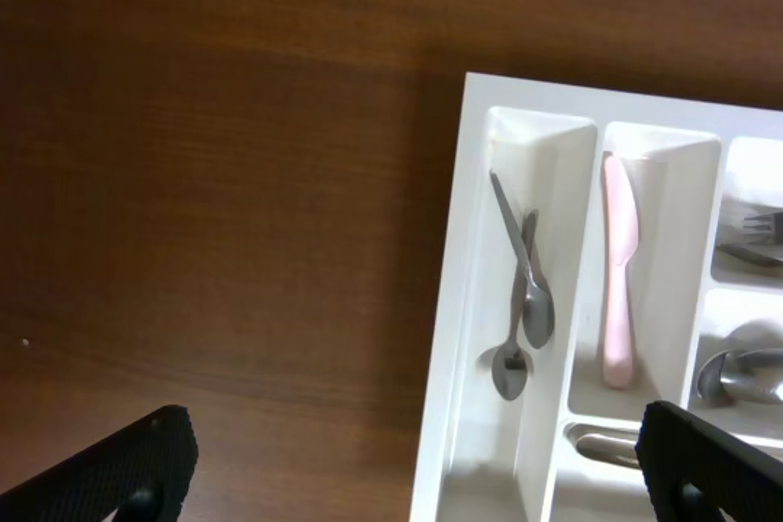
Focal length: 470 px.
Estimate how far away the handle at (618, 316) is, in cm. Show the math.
Real size ≈ 9.3 cm
Opposite edges: (618, 266), (618, 387)
Apparent size = 387 − 266 = 121 px
Distance = focal length × real size ÷ apparent size = 470 × 9.3 ÷ 121 = 36.1 cm
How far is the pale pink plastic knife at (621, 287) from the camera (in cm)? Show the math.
Real size ≈ 17.1 cm
Opposite edges: (621, 161), (621, 387)
Apparent size = 387 − 161 = 226 px
Distance = focal length × real size ÷ apparent size = 470 × 17.1 ÷ 226 = 35.6 cm
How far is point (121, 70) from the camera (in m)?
0.36
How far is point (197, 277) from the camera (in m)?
0.37
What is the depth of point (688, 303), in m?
0.32
